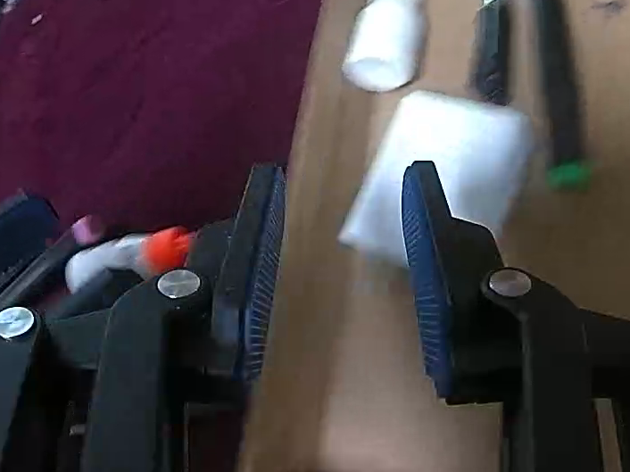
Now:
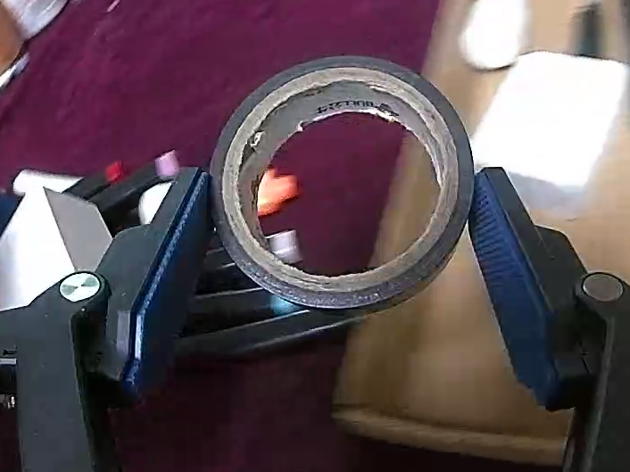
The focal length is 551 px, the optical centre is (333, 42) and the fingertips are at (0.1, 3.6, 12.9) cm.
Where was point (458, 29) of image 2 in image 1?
[344, 47]
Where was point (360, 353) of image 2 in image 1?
[259, 432]
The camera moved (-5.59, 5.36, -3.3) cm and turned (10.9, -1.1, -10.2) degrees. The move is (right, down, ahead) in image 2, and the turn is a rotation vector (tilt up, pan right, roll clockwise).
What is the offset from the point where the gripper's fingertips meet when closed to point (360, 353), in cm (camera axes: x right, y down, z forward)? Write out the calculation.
Same point in image 1: (259, 432)
Lens distortion: too large to triangulate
Estimated depth ≈ 14.5 cm
Right of the camera ≈ 0.8 cm
Down from the camera ≈ 9.3 cm
From the fingertips = (right, down, depth) - fingertips = (0.8, 9.3, 14.5) - (0.1, 3.6, 12.9) = (0.7, 5.7, 1.6) cm
Would closing now pinch that exact spot? no
